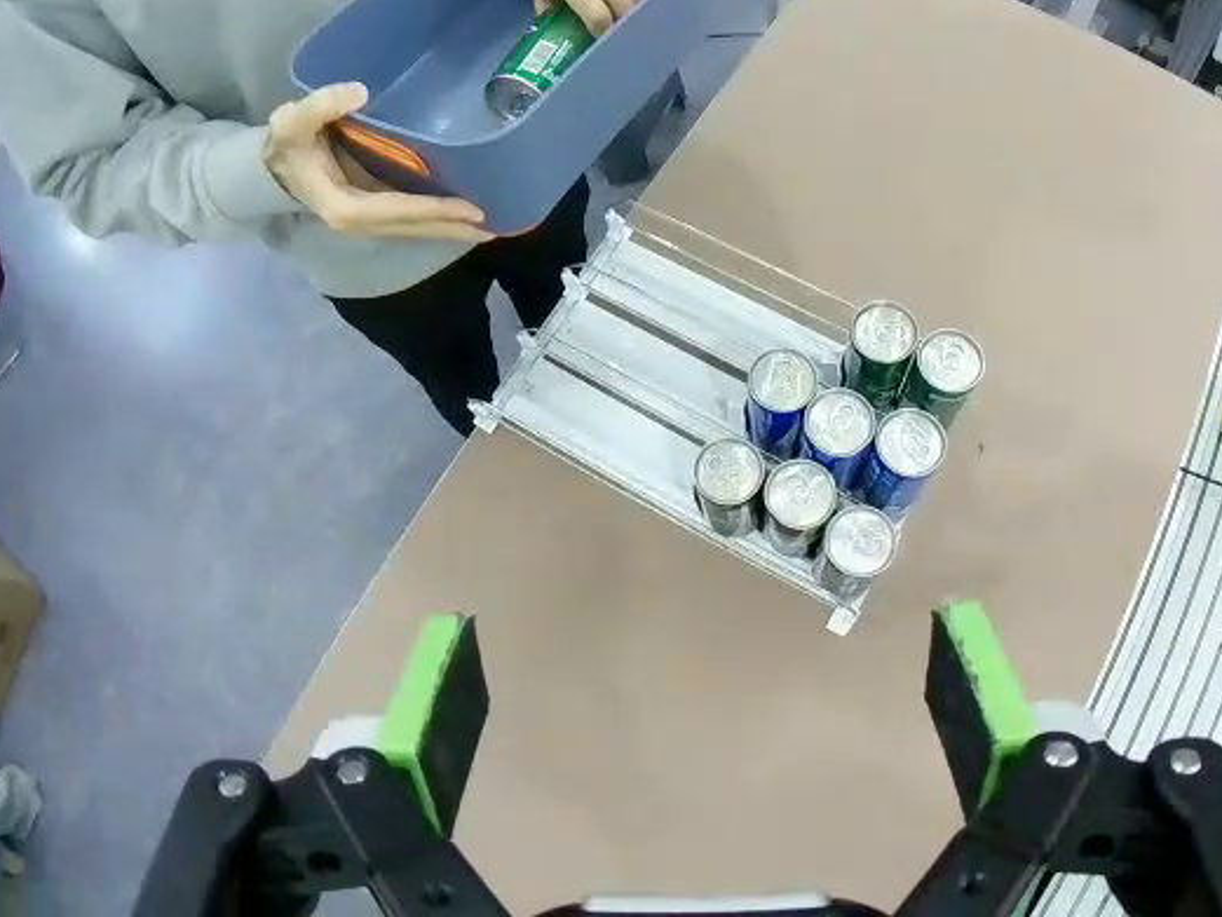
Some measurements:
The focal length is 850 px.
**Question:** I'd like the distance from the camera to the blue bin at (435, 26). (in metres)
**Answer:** 0.595 m

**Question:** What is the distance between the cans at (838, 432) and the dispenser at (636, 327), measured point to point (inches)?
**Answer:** 10.4 in

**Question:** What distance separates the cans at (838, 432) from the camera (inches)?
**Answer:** 23.3 in

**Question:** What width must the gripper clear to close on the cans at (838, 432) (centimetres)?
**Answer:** 5.0 cm

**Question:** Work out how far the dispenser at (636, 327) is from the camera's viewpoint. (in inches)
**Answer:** 31.0 in

